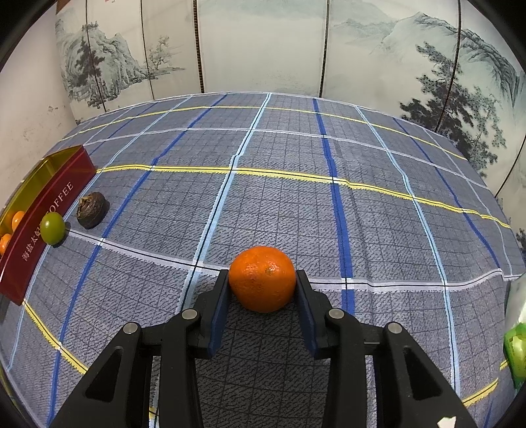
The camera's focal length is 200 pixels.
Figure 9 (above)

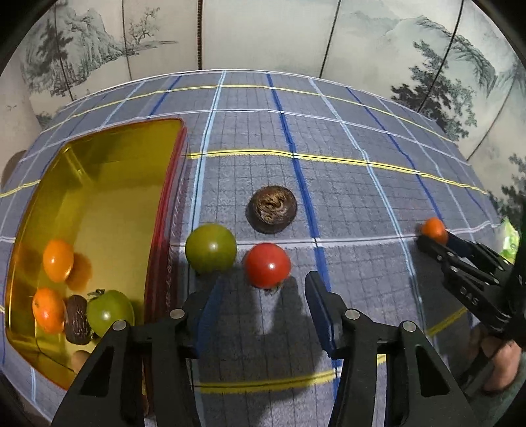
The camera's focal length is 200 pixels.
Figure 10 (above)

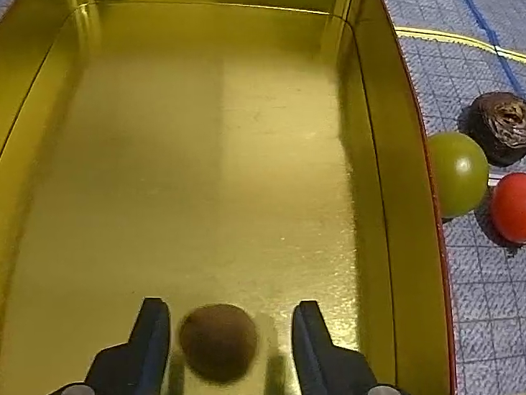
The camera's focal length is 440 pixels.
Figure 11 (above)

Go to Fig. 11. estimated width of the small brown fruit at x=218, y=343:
0.028 meters.
